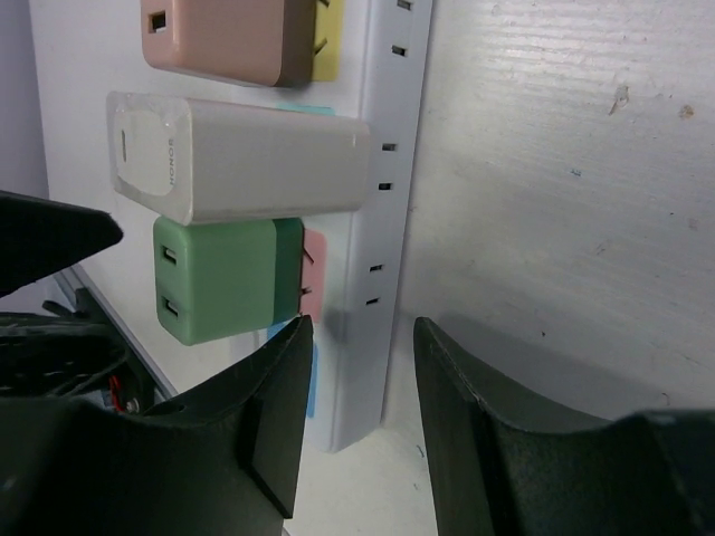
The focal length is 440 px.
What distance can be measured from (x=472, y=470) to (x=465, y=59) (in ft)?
0.397

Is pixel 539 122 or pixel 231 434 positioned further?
pixel 539 122

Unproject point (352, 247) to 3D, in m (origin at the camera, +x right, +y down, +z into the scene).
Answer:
(-0.005, -0.009, 0.146)

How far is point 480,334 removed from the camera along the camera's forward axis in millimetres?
150

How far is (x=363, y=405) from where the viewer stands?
175 millimetres

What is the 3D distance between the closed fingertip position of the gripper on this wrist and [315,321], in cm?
2.1

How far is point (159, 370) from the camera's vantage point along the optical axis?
0.385 m

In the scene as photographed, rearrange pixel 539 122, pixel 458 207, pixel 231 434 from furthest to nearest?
1. pixel 458 207
2. pixel 539 122
3. pixel 231 434

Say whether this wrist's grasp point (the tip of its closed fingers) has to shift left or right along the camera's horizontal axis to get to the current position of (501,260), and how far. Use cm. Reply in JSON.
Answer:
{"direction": "right", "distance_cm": 4.4}

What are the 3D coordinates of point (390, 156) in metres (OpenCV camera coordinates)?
(0.008, -0.039, 0.146)

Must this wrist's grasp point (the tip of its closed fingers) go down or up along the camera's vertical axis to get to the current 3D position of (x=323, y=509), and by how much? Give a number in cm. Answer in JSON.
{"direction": "down", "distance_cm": 10.9}

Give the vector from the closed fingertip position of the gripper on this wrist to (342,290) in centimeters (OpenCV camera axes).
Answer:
(-0.7, -1.2, 0.2)

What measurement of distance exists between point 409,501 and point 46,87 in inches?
23.22

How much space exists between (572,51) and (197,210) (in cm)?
10.6

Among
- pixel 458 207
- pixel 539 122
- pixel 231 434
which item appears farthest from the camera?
pixel 458 207

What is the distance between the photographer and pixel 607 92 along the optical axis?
112 mm

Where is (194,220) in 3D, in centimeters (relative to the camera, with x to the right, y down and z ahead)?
(-4.2, -1.3, 10.7)

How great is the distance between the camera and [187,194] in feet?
0.344

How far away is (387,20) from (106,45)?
32.6cm

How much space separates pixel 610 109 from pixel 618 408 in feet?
0.265

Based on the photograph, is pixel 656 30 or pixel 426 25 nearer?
pixel 656 30

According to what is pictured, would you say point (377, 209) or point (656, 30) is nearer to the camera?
point (656, 30)

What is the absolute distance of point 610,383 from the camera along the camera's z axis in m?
0.123

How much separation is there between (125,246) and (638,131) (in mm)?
406

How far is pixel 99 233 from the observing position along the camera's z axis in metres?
0.167

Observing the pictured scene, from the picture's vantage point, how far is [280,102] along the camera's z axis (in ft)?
0.512

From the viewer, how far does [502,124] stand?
0.133m
